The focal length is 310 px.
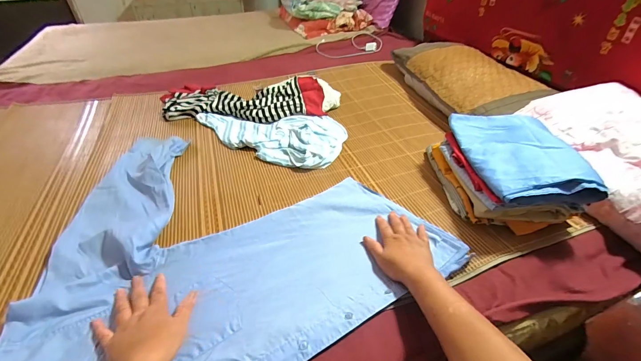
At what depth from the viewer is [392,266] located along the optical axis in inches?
20.08

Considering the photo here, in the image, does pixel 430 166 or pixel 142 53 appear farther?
pixel 142 53

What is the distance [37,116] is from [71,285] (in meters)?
0.699

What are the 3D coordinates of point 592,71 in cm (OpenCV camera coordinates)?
(76.9, -30.7, 86.4)

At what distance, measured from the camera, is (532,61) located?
1.001 meters

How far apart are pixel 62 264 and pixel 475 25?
139.4cm

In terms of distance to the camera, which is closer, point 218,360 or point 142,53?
point 218,360

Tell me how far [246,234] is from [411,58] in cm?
91.2

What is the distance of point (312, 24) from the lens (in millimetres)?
1562

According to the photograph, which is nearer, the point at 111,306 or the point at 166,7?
the point at 111,306

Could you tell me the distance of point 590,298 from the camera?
0.487m

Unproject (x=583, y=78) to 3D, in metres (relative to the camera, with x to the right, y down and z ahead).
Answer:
(0.765, -0.295, 0.888)

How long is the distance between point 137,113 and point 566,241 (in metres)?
1.141

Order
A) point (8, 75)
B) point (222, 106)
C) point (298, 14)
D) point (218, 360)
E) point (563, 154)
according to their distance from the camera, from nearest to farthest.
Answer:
point (218, 360)
point (563, 154)
point (222, 106)
point (8, 75)
point (298, 14)

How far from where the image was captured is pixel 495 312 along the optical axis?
45.7cm

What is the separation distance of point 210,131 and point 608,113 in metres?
0.992

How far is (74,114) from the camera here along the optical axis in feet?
2.992

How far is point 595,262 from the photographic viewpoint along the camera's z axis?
1.806ft

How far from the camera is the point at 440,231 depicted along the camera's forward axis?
0.598 meters

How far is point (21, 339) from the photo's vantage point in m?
0.410

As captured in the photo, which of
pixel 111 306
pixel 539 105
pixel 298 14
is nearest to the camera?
pixel 111 306

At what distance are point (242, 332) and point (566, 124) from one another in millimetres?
798

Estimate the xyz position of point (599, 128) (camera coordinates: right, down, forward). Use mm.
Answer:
(610, -113, 668)
